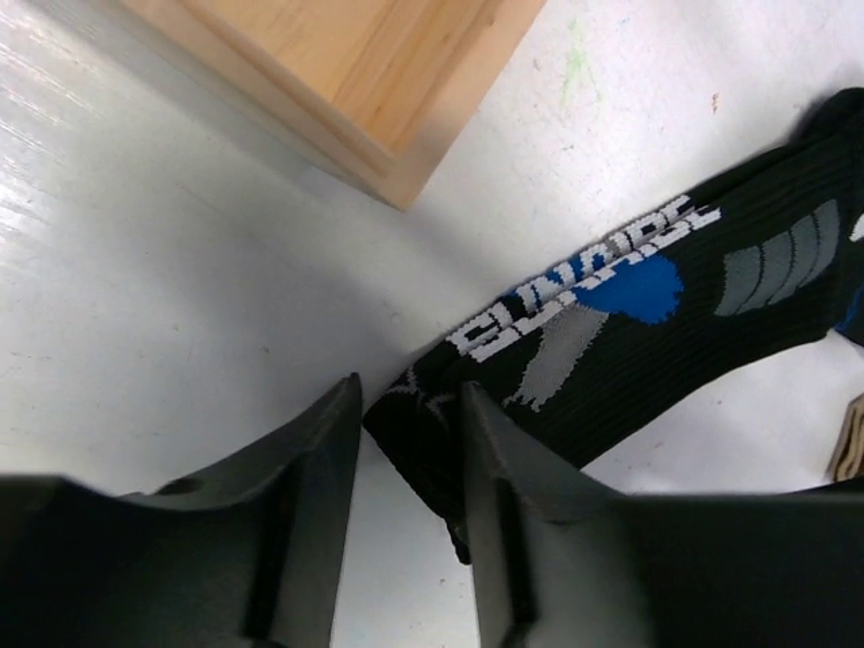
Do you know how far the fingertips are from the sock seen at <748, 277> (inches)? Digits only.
5.4
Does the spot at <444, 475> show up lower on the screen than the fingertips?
yes
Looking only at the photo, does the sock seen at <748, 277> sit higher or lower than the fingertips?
higher
